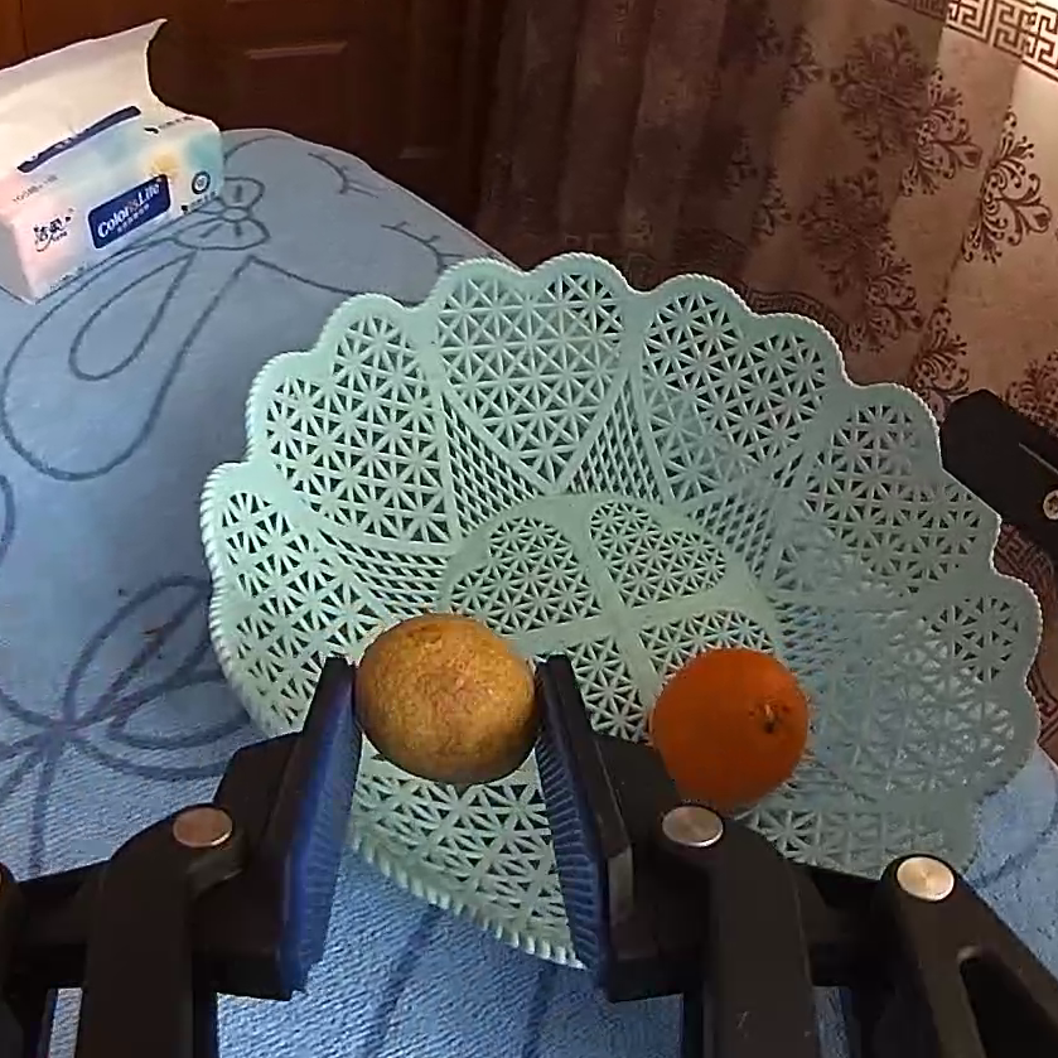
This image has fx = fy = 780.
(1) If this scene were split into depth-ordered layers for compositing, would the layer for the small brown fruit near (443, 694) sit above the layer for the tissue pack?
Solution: Yes
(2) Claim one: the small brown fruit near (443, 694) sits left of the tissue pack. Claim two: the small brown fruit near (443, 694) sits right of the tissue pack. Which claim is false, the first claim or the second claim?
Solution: The first claim
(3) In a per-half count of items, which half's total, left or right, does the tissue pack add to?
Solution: Left
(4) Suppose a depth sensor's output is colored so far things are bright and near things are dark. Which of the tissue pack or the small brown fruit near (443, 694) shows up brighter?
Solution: The tissue pack
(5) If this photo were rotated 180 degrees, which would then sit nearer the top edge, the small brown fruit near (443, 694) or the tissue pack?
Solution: The small brown fruit
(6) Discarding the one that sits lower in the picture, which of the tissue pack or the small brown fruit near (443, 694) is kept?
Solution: The tissue pack
